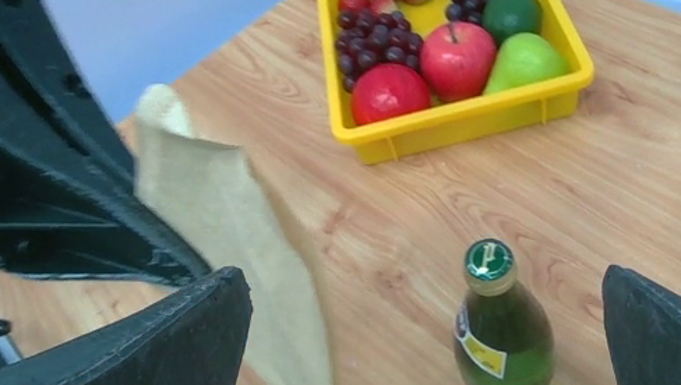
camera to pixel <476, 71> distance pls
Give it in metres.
Approximately 0.566 m
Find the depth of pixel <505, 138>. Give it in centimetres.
Approximately 57.6 cm
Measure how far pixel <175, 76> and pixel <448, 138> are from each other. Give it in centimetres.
Approximately 41.9 cm
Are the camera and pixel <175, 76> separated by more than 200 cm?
No
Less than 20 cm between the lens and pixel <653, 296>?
Yes
